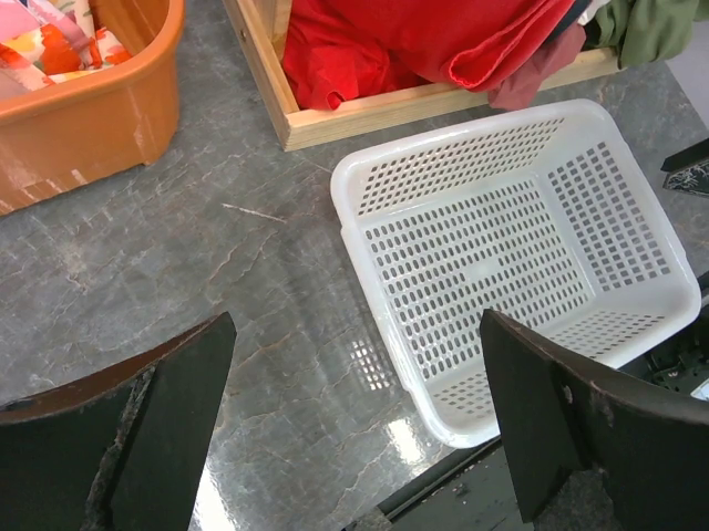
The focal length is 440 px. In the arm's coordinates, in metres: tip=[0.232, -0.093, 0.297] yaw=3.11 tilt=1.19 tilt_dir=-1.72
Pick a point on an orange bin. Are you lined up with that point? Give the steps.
Orange bin: pixel (70, 133)
Going straight down, the gripper lands at: (282, 371)
Error right in the image ≈ -0.168 m
Error up in the image ≈ 0.156 m
Image right, in the arm's axes = (cos(yaw), sin(yaw)) = (cos(3.11), sin(3.11)) = (-1.000, 0.032)
Image up, in the arm's axes = (-sin(yaw), cos(yaw)) = (-0.032, -1.000)
Move = error right × image right + error up × image up = -0.168 × (-1.000, 0.032) + 0.156 × (-0.032, -1.000) = (0.163, -0.161) m
Target = tip + move = (0.232, -0.093) + (0.163, -0.161) = (0.395, -0.254) m
Distance to move = √(0.163² + (-0.161)²) = 0.229 m
Lined up (within 0.02 m)? 0.229 ≥ 0.02, so no
